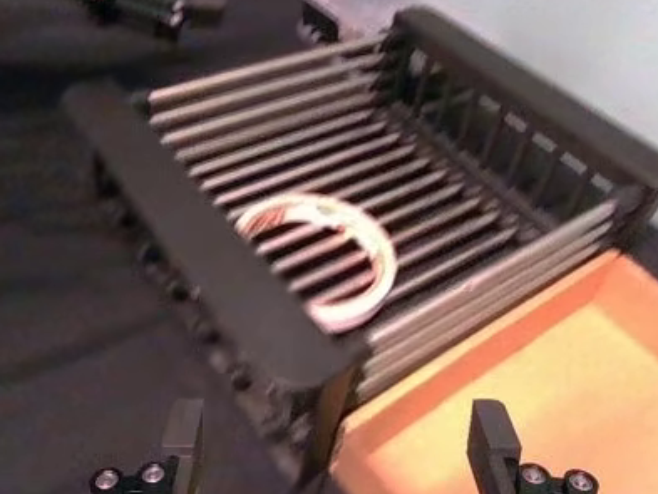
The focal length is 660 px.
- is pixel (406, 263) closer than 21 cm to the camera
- no
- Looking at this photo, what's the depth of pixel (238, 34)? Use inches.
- I'd say 22.7 in.
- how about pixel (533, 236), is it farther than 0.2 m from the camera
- yes
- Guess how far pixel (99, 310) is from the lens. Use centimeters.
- Its depth is about 34.6 cm.
